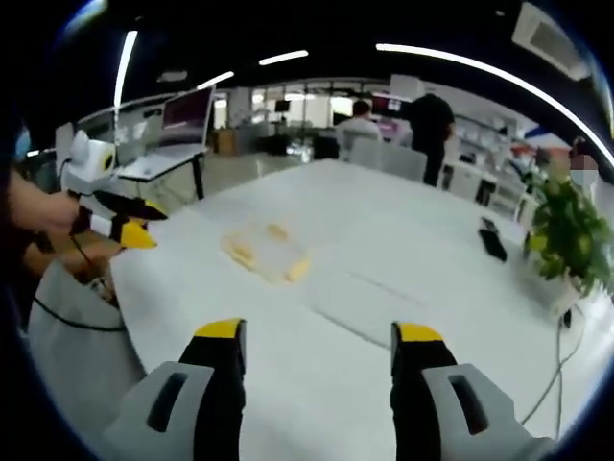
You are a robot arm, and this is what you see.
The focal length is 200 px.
Question: Ranking point (333, 281) and point (453, 141) by distance from the camera, which comes out farther?
Answer: point (453, 141)

Question: Which is closest to the camera between point (331, 92) and point (238, 227)?
Answer: point (238, 227)

Question: Point (201, 233) vs point (269, 350): is the first one farther from the camera?
Answer: Yes

Question: Estimate the camera's range to point (274, 135). In centimetres, please. Leave out the unit.
Answer: 480.7

